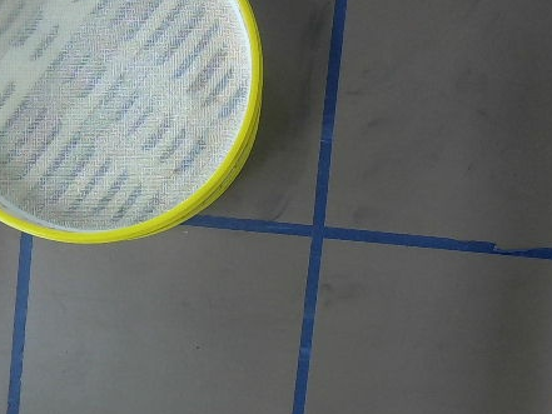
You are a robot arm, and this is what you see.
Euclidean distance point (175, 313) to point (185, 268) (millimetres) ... 40
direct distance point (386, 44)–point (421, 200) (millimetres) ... 135
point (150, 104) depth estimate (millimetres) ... 399
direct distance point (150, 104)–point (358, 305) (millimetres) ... 241
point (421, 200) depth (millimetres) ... 495
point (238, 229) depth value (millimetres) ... 491
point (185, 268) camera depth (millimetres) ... 490
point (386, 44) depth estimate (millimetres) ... 489
